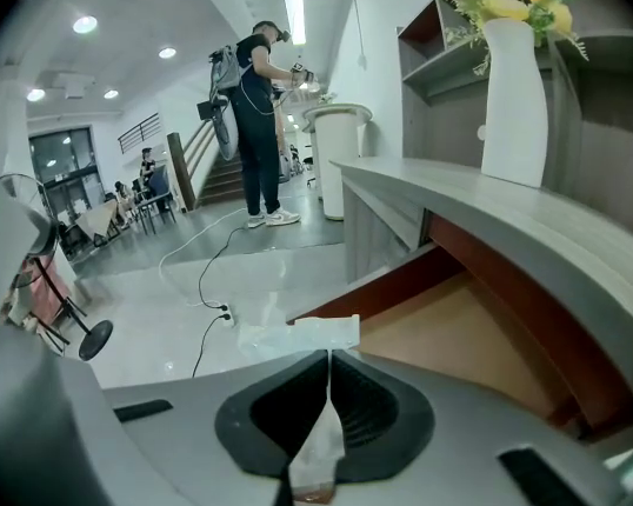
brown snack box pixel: Not in view
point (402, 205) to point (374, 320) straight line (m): 0.145
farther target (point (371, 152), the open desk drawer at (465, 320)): point (371, 152)
